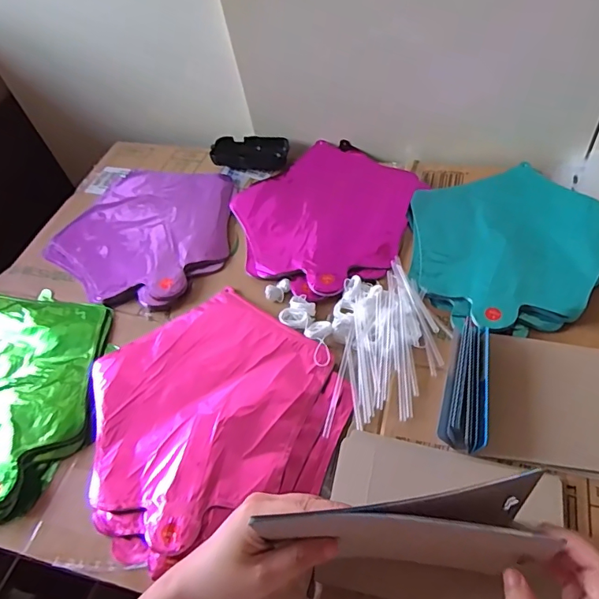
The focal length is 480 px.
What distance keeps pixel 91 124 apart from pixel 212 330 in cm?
75.0

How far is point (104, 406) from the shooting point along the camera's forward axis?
482 mm

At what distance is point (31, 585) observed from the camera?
1.236m

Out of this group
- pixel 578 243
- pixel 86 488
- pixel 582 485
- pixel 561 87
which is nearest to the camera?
pixel 582 485

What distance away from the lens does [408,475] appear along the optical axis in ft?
1.300

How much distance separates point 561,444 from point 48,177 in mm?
1119

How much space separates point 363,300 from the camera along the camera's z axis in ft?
1.665

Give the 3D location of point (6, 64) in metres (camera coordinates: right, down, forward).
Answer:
(-0.528, -0.424, 0.920)

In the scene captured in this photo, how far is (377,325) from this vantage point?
1.575 feet

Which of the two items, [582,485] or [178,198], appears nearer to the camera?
[582,485]

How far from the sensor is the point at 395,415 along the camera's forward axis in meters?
0.435

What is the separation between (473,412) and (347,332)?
145 millimetres

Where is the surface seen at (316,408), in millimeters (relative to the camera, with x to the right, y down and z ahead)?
(17, 104, 447)

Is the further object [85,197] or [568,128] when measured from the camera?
[85,197]

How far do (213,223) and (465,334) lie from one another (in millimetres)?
358

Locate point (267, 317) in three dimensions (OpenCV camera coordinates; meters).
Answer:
(-0.034, 0.020, 0.522)

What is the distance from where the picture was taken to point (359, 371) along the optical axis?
46.1 cm

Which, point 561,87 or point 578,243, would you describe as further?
point 561,87

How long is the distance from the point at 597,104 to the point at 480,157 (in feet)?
0.497

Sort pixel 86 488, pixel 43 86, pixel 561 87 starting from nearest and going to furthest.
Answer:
pixel 86 488
pixel 561 87
pixel 43 86

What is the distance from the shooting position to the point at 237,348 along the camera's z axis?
502mm

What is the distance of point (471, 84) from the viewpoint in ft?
2.100

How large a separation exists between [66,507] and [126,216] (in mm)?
388
